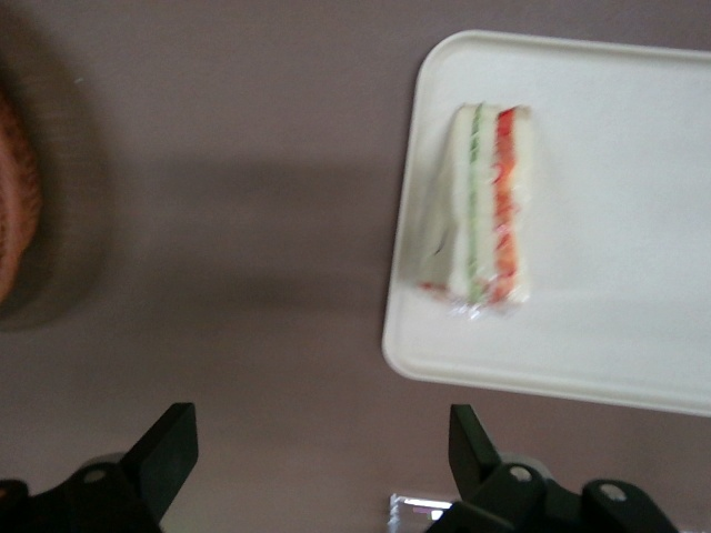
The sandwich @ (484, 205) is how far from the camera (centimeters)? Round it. About 28cm
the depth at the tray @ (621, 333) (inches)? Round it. About 14in
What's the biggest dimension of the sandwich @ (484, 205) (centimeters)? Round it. About 14cm
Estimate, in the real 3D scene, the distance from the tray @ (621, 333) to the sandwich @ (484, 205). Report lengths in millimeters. About 180mm
